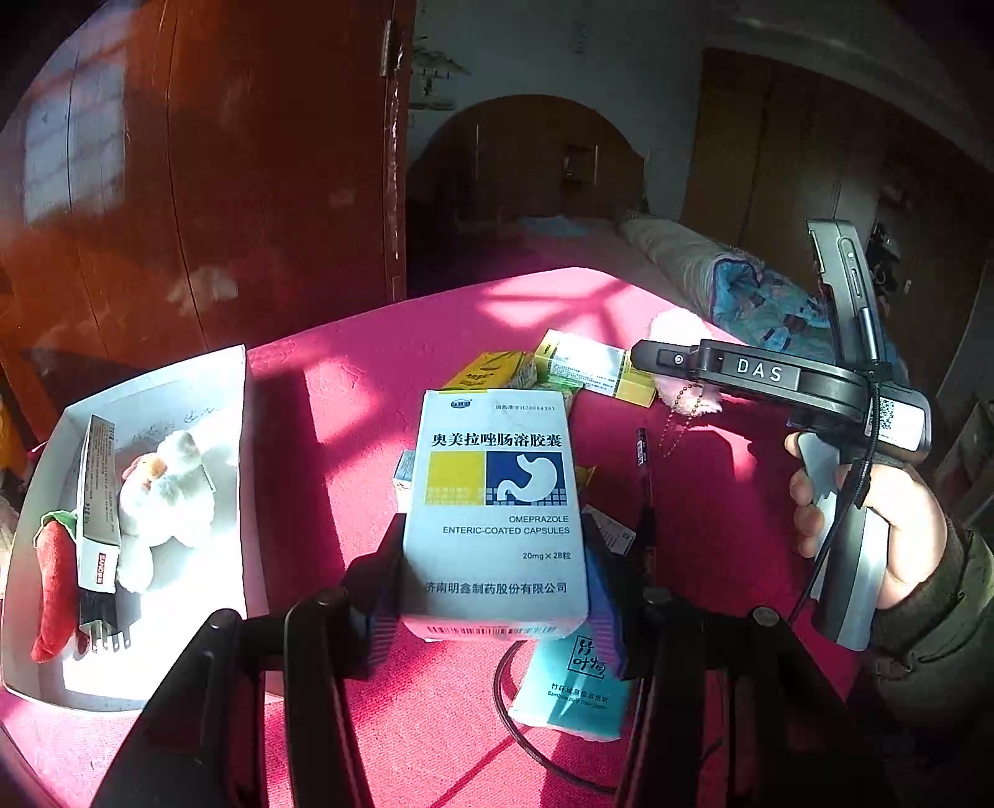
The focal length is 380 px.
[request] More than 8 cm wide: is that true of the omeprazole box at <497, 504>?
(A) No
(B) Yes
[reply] (A) No
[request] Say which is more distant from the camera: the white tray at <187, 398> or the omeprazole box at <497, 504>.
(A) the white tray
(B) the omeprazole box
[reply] (A) the white tray
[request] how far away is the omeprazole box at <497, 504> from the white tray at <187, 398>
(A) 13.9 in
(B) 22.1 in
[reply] (A) 13.9 in
